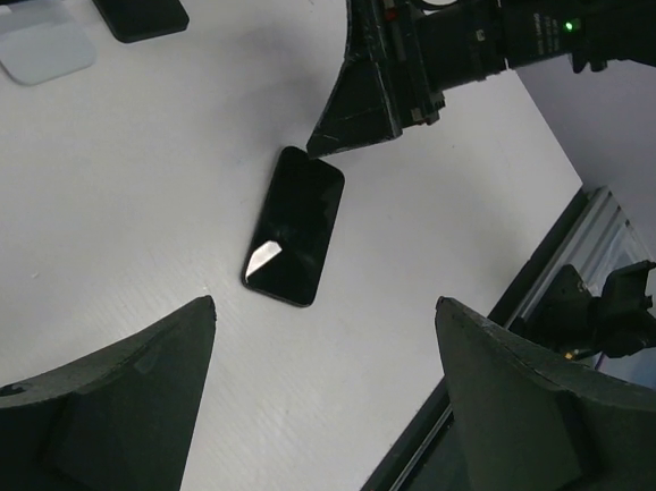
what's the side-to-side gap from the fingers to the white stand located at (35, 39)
223 mm to the left.
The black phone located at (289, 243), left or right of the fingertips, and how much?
35 mm to the left.
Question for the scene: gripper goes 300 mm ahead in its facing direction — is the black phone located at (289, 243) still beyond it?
No.
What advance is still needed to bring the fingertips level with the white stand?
259 mm.
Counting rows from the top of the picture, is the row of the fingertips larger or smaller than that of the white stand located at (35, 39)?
Larger.
